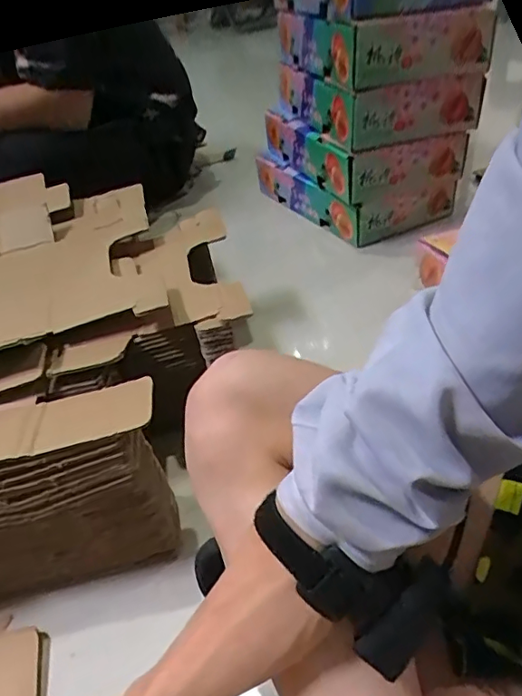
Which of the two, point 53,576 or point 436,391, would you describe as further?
point 53,576

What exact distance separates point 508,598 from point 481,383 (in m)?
0.203

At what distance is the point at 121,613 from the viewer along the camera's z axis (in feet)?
1.628

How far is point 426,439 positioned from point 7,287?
730mm

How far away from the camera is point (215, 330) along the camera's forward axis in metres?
0.577

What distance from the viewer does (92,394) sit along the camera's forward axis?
506mm

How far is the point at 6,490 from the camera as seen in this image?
1.459ft

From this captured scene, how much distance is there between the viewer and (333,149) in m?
1.003

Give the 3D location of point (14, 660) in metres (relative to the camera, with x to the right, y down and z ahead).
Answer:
(-0.217, 0.275, 0.472)

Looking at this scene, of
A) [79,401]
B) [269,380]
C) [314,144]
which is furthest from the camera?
[314,144]

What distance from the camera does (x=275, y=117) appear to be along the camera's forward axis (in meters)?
1.303

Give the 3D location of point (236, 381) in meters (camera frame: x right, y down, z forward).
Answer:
(-0.019, 0.025, 0.399)

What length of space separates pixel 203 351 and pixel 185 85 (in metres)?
1.229

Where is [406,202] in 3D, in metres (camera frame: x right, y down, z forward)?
(0.283, -0.283, 1.043)

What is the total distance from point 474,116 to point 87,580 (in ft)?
3.155

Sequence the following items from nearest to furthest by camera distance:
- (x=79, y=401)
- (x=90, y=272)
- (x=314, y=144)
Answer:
(x=79, y=401)
(x=90, y=272)
(x=314, y=144)

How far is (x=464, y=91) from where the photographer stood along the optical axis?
0.918m

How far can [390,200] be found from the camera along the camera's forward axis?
40.43 inches

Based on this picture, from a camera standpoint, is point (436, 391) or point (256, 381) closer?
point (436, 391)

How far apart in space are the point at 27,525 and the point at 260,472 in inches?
9.08

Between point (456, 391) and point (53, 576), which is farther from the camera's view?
point (53, 576)

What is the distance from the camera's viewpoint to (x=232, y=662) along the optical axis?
318mm
